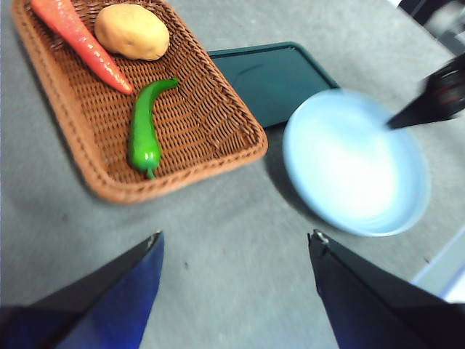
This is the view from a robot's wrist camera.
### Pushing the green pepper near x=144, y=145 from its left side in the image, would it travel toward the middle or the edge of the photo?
the middle

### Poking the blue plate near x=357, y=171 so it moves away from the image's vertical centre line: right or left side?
left

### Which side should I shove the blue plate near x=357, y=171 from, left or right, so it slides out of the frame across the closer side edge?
left

